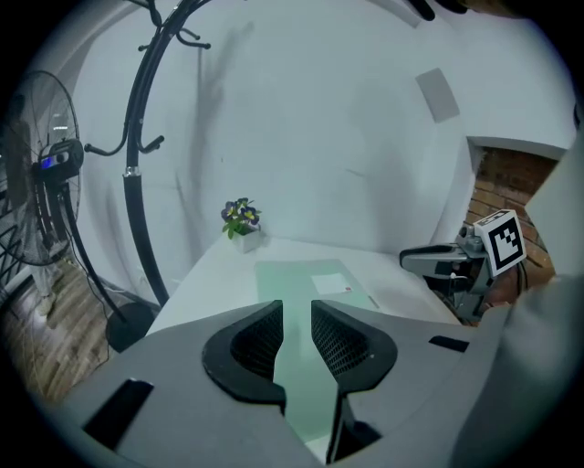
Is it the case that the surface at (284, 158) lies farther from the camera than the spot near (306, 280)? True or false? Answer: True
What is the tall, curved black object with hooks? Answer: A coat rack
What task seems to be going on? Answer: It's unclear; the gripper is open and empty, facing a white table.
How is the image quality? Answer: Fisheye distortion, dark corners and slightly soft
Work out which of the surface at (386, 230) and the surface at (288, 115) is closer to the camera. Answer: surface at (288, 115)
